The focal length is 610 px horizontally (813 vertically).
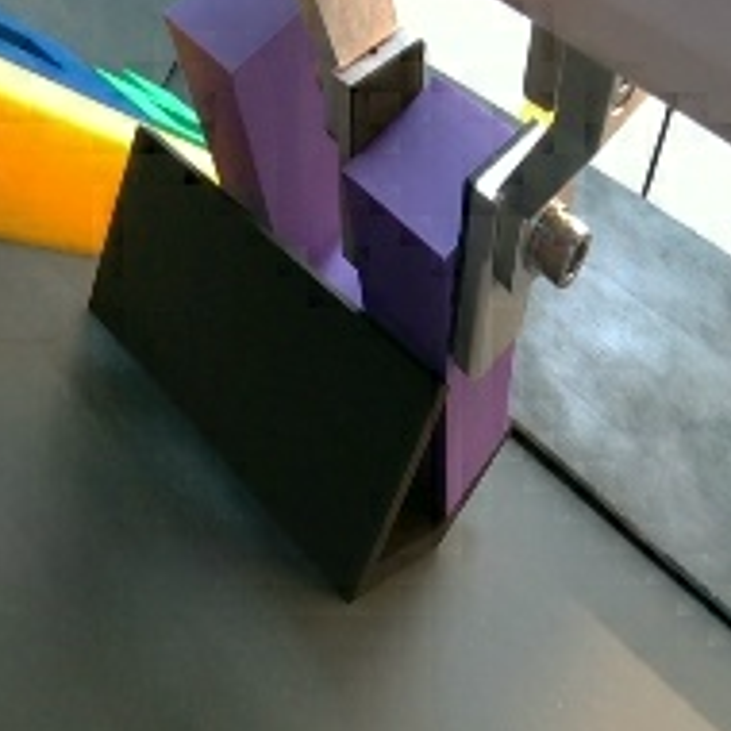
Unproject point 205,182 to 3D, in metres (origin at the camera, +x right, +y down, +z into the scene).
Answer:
(-0.046, -0.039, 0.177)

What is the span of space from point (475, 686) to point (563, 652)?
55mm

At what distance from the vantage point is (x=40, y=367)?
162 mm

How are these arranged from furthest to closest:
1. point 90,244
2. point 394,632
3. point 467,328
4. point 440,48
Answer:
point 440,48 → point 90,244 → point 394,632 → point 467,328

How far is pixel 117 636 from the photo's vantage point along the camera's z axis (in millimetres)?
109

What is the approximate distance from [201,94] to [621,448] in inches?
11.29

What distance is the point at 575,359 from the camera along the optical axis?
1.265 ft

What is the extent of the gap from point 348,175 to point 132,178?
3.73 inches

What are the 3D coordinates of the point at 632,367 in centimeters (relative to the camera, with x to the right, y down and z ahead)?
(17.2, 0.1, 38.0)

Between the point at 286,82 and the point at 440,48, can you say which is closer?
the point at 286,82

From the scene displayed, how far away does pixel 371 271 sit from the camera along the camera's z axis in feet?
0.464

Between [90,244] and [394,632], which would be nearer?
[394,632]

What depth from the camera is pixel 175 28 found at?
163mm

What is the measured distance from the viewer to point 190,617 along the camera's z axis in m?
0.121

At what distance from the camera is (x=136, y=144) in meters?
0.191

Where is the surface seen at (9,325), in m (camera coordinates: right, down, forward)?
(-0.098, -0.008, 0.170)

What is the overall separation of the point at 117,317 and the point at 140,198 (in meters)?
0.030

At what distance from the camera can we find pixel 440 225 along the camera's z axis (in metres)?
0.122

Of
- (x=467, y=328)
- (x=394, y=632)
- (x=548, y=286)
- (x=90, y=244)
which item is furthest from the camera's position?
(x=548, y=286)

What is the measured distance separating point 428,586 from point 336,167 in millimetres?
102

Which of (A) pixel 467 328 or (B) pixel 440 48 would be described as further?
(B) pixel 440 48

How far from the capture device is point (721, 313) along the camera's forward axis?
15.64 inches

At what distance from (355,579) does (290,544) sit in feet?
0.065
